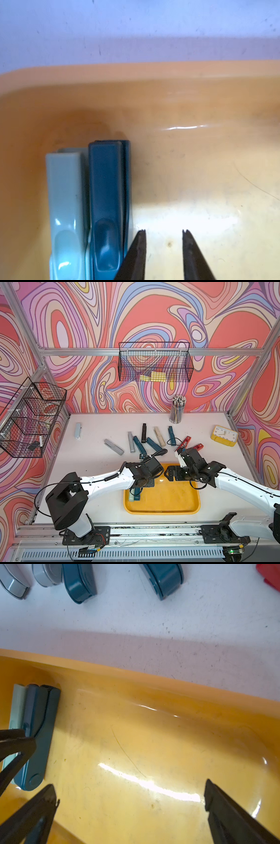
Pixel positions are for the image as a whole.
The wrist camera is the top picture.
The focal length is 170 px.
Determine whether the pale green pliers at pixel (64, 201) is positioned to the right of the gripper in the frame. no
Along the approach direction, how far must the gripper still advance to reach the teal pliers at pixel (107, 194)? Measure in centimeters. 2.2 cm
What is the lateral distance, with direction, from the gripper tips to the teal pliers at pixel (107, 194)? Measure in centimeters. left by 3.6 cm
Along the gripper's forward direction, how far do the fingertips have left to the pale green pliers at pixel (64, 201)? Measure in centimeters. 1.6 cm
